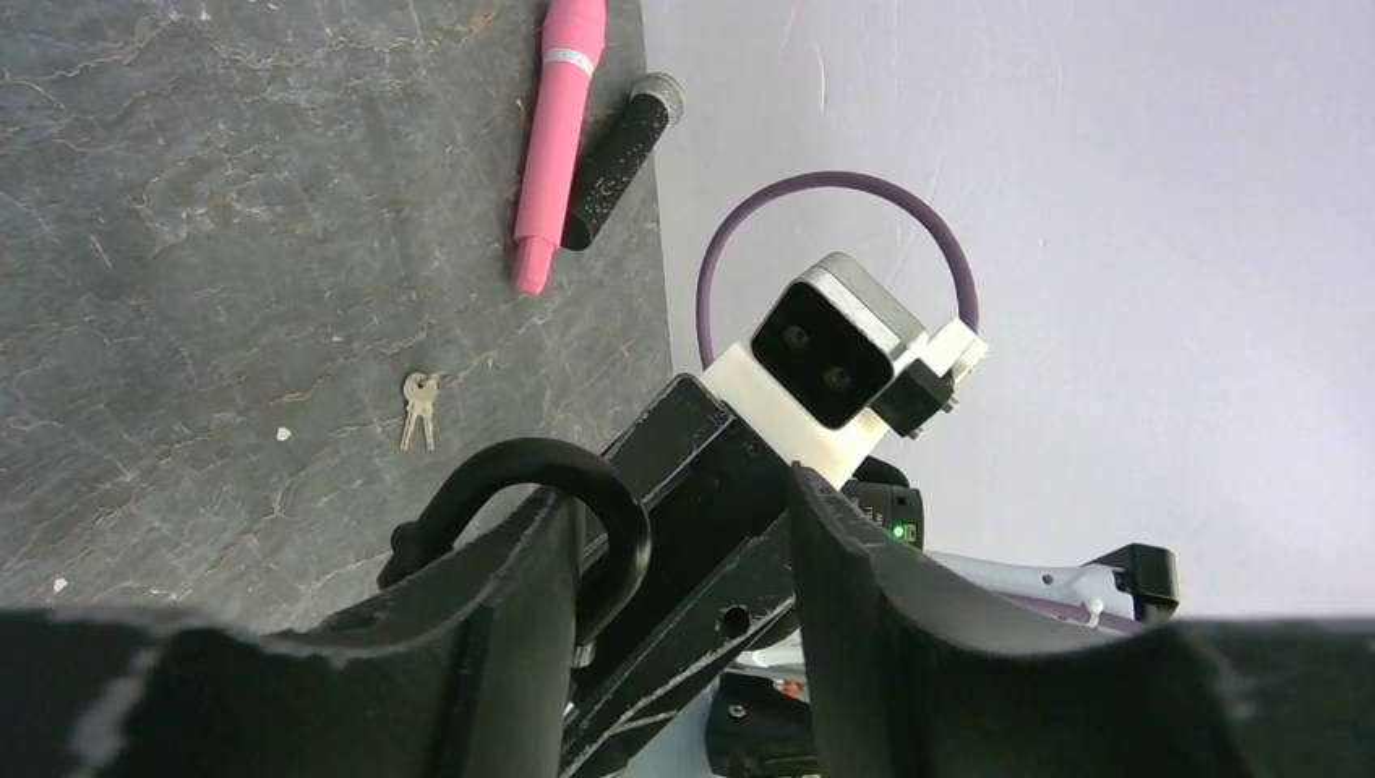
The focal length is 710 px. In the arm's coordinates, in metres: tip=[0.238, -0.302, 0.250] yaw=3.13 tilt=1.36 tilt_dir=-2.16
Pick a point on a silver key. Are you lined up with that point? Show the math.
Silver key: at (422, 384)
Spot straight below the gripper: (24, 468)
Gap right in the picture ≈ 0.182 m
Gap up in the picture ≈ 0.044 m
Picture right, in the arm's axes = (cos(yaw), sin(yaw)) = (cos(3.13), sin(3.13)) = (-1.000, 0.012)
Picture up, in the arm's axes = (-sin(yaw), cos(yaw)) = (-0.012, -1.000)
Move = gap right · picture right + gap up · picture up = 0.182 · (-1.000, 0.012) + 0.044 · (-0.012, -1.000) = (-0.183, -0.042) m
Target = tip + move = (0.238, -0.302) + (-0.183, -0.042) = (0.055, -0.344) m
Length of the move = √((-0.183)² + (-0.042)²) = 0.188 m
Lined up (within 0.02 m)? 0.188 ≥ 0.02, so no
